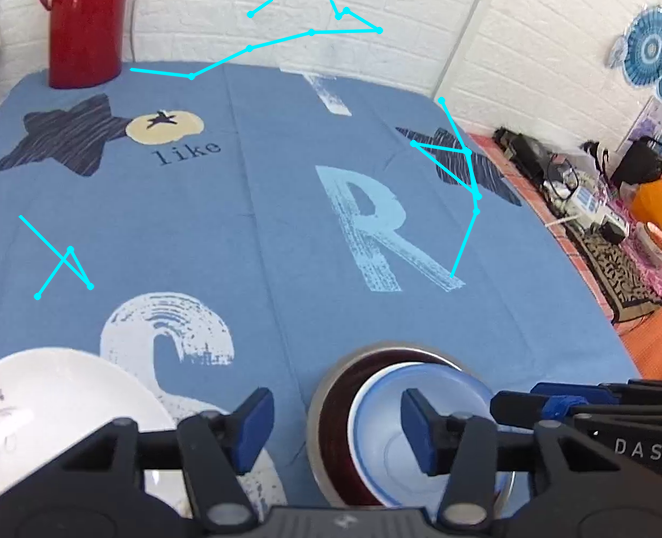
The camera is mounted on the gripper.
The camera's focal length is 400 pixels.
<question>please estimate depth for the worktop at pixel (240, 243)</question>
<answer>14.4 inches</answer>
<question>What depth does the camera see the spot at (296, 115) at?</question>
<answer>23.1 inches</answer>
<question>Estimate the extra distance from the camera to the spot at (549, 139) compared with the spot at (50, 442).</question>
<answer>34.3 inches</answer>
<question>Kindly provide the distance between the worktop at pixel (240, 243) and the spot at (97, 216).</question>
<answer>5.8 inches</answer>
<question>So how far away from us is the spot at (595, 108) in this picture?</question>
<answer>39.1 inches</answer>
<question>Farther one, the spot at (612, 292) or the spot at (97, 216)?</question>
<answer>The spot at (612, 292)</answer>
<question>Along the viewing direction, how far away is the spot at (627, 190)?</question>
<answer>43.0 inches</answer>
